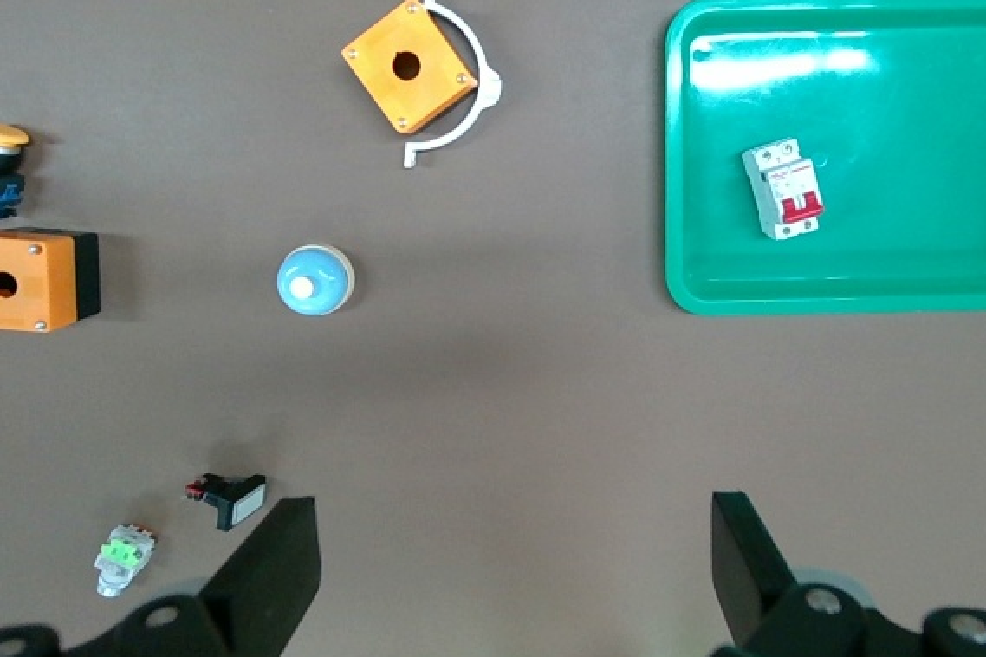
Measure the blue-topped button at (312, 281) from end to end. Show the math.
Real size ≈ 6.3 cm
Edge pixels: (288, 306), (341, 253)
Size in the image = sqrt((341 - 288)^2 + (306 - 253)^2) = 75 px
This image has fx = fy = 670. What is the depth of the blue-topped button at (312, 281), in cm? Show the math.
Depth = focal length * real size / size in the image = 670 * 6.3 / 75 = 56.3 cm
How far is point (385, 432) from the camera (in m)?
0.633
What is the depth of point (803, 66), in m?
0.567
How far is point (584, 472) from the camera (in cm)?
63.6
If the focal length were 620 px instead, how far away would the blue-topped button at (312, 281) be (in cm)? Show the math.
Depth = focal length * real size / size in the image = 620 * 6.3 / 75 = 52.1 cm
